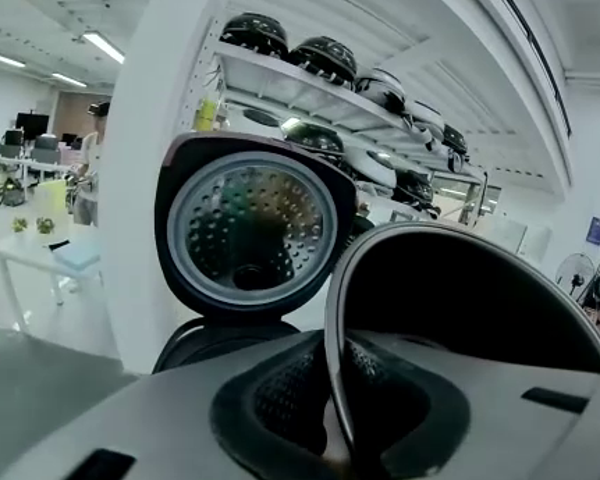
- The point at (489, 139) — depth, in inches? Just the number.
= 90.8
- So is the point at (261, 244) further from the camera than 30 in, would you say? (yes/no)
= No.
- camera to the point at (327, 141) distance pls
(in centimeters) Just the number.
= 90.9
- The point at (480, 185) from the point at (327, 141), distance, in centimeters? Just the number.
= 138.5
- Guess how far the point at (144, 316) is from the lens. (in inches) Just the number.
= 32.2
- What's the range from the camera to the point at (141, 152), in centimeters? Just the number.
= 60.0
